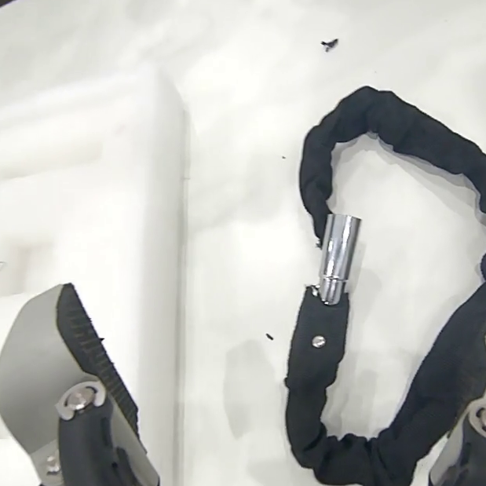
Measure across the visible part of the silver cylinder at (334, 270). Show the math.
True size ≈ 4.8 cm
Edge pixels: (328, 305), (344, 214)
Size in the image = √((344 − 328)² + (305 − 214)²) = 92 px
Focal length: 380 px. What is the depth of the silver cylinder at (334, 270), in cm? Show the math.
Depth = focal length × true size ÷ size in the image = 380 × 4.8 ÷ 92 = 19.8 cm
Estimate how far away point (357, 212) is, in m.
0.25
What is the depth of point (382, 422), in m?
0.20
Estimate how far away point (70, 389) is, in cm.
8.2
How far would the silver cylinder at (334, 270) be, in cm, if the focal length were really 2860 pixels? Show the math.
Depth = focal length × true size ÷ size in the image = 2860 × 4.8 ÷ 92 = 149.2 cm
